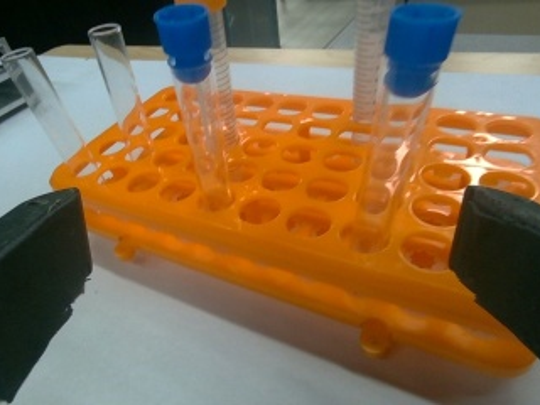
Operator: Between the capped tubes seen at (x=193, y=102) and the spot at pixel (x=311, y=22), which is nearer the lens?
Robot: capped tubes seen at (x=193, y=102)
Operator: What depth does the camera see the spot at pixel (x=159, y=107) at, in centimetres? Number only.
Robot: 25.3
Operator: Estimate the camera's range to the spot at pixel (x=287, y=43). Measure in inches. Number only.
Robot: 96.4
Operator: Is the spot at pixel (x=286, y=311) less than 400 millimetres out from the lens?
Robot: yes
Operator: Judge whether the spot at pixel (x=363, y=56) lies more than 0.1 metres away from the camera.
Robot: yes
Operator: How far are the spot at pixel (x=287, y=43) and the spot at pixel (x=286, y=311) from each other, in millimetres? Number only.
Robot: 2531
